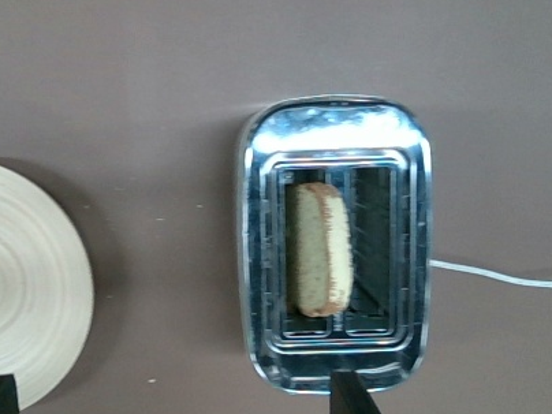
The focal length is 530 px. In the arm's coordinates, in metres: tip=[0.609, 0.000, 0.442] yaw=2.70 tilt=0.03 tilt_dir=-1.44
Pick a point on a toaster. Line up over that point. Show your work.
Toaster: pixel (403, 269)
Spot straight below the gripper: (203, 206)
Offset right in the image ≈ 0.170 m
Offset up in the image ≈ -0.034 m
Image right, in the arm's axes = (cos(yaw), sin(yaw)) = (cos(2.70), sin(2.70)) = (-0.904, 0.427)
Image up, in the arm's axes = (-sin(yaw), cos(yaw)) = (-0.427, -0.904)
Move = offset right × image right + offset up × image up = 0.170 × (-0.904, 0.427) + (-0.034) × (-0.427, -0.904) = (-0.139, 0.103) m
Goal = tip + move = (0.609, 0.000) + (-0.139, 0.103) = (0.470, 0.103) m
Length of the move = √((-0.139)² + 0.103²) = 0.173 m
Lined up to begin with (within 0.02 m)? 0.173 ≥ 0.02, so no
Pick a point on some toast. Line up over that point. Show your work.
Toast: pixel (320, 250)
Spot straight below the gripper: (203, 206)
Offset right in the image ≈ 0.093 m
Offset up in the image ≈ -0.009 m
Image right, in the arm's axes = (cos(yaw), sin(yaw)) = (cos(2.70), sin(2.70)) = (-0.904, 0.427)
Image up, in the arm's axes = (-sin(yaw), cos(yaw)) = (-0.427, -0.904)
Move = offset right × image right + offset up × image up = 0.093 × (-0.904, 0.427) + (-0.009) × (-0.427, -0.904) = (-0.080, 0.048) m
Goal = tip + move = (0.609, 0.000) + (-0.080, 0.048) = (0.529, 0.048) m
Length of the move = √((-0.080)² + 0.048²) = 0.093 m
Lined up to begin with (within 0.02 m)? 0.093 ≥ 0.02, so no
